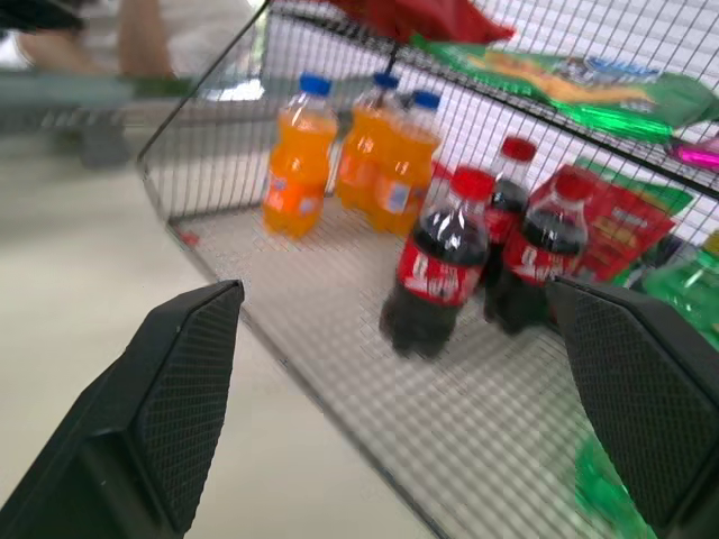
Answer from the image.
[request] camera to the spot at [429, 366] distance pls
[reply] about 36.4 centimeters
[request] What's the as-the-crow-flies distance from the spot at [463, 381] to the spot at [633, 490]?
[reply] about 29.5 centimeters
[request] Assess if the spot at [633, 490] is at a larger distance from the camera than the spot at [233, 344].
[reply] no
